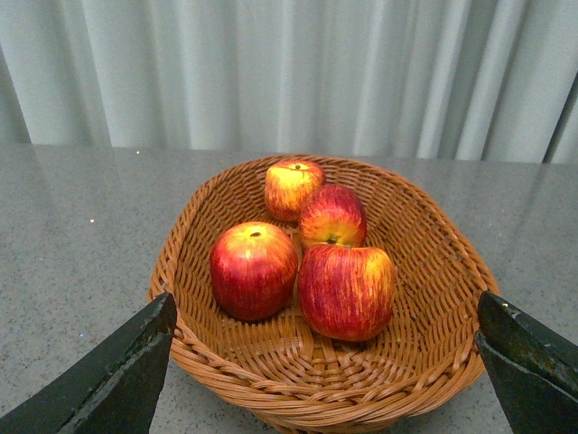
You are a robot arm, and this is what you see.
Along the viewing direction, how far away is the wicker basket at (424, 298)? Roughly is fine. Around 29 centimetres
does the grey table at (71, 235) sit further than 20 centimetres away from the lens Yes
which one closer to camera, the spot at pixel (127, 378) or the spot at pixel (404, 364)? The spot at pixel (127, 378)
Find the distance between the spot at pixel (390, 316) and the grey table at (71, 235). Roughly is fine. Around 36 centimetres
